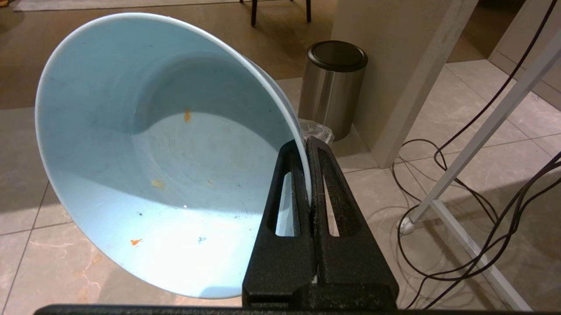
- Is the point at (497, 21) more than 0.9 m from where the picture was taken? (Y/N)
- Y.
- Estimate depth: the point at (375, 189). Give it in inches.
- 37.4 in.
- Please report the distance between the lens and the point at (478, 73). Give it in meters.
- 1.507 m.
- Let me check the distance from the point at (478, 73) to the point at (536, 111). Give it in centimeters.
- 33.7 cm.
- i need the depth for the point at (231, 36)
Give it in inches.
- 67.8 in.
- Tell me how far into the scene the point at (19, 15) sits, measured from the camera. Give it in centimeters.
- 176.5 cm.
